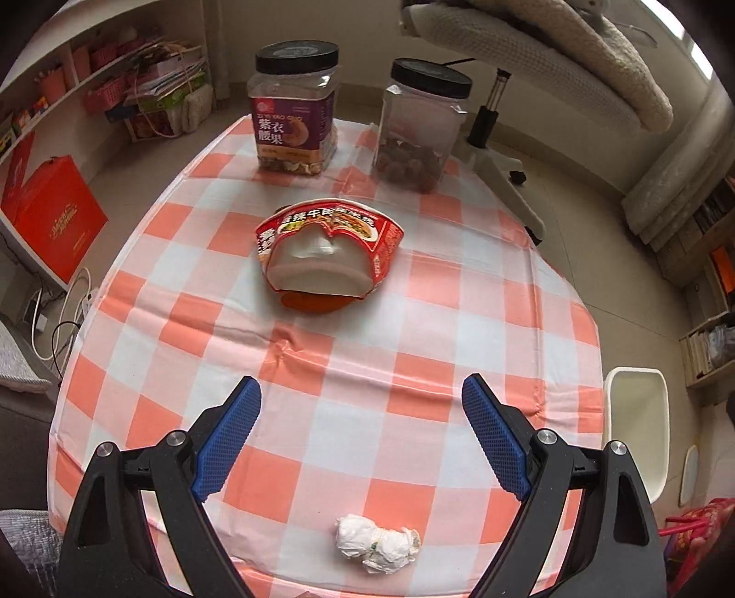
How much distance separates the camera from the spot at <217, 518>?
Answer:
159 mm
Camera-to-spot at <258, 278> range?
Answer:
264 mm
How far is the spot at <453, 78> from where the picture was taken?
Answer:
222 mm
